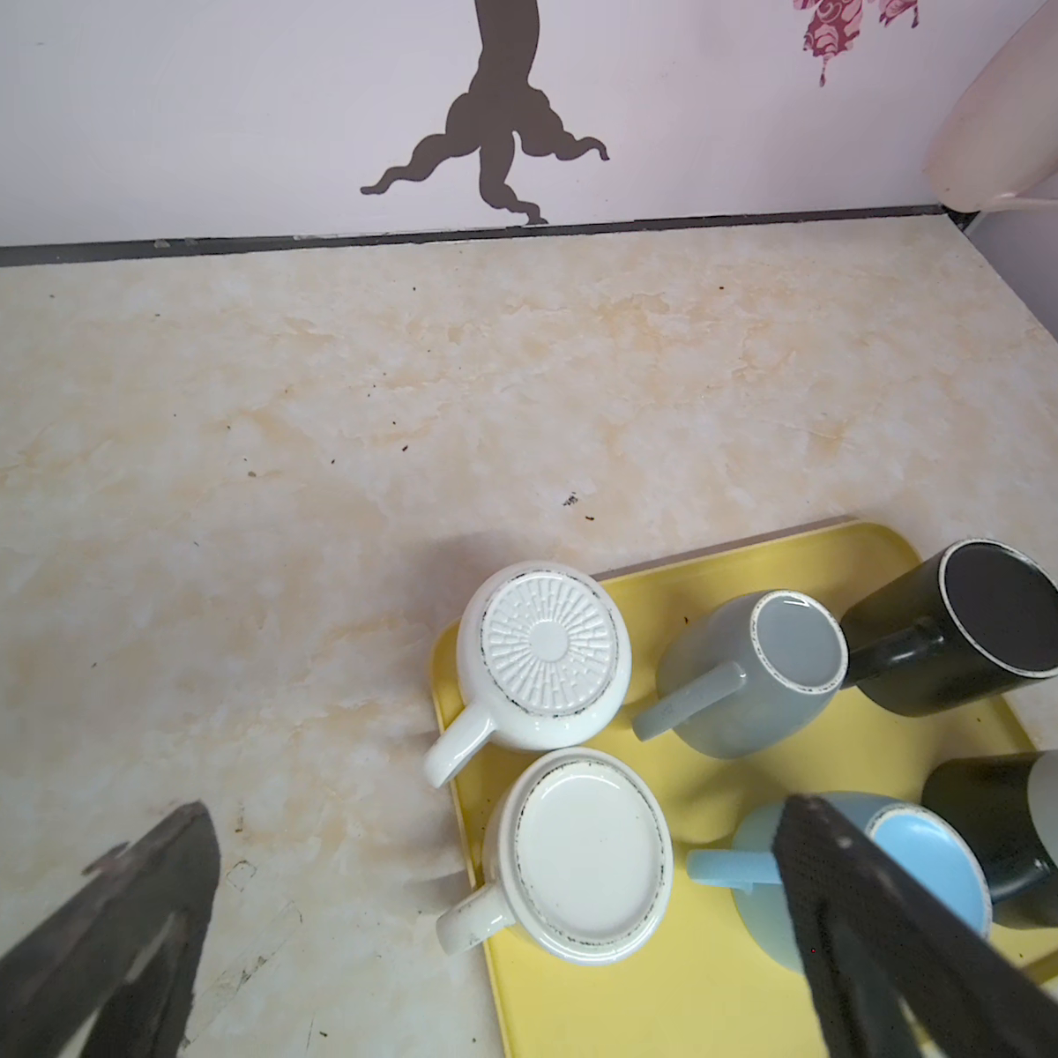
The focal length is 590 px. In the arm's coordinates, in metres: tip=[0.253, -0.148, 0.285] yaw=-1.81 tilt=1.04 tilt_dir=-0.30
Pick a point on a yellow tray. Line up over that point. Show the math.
Yellow tray: pixel (700, 997)
Going straight down, the gripper lands at: (440, 892)
Error right in the picture ≈ 0.140 m
Error up in the picture ≈ -0.045 m
Picture right, in the arm's axes = (cos(yaw), sin(yaw)) = (cos(-1.81), sin(-1.81)) = (-0.237, -0.972)
Picture up, in the arm's axes = (-sin(yaw), cos(yaw)) = (0.972, -0.237)
Move = error right * picture right + error up * picture up = 0.140 * (-0.237, -0.972) + (-0.045) * (0.972, -0.237) = (-0.077, -0.125) m
Goal = tip + move = (0.253, -0.148) + (-0.077, -0.125) = (0.176, -0.273) m
Distance to move = sqrt((-0.077)^2 + (-0.125)^2) = 0.147 m
Lined up already (within 0.02 m)? 0.147 >= 0.02, so no
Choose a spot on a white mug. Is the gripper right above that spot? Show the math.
White mug: pixel (577, 853)
Going straight down, the gripper lands at: (440, 892)
Error right in the picture ≈ 0.059 m
Error up in the picture ≈ 0.012 m
Picture right, in the arm's axes = (cos(yaw), sin(yaw)) = (cos(-1.81), sin(-1.81)) = (-0.237, -0.972)
Picture up, in the arm's axes = (-sin(yaw), cos(yaw)) = (0.972, -0.237)
Move = error right * picture right + error up * picture up = 0.059 * (-0.237, -0.972) + 0.012 * (0.972, -0.237) = (-0.002, -0.060) m
Goal = tip + move = (0.253, -0.148) + (-0.002, -0.060) = (0.251, -0.208) m
Distance to move = sqrt((-0.002)^2 + (-0.060)^2) = 0.060 m
Lined up (within 0.02 m)? 0.060 >= 0.02, so no
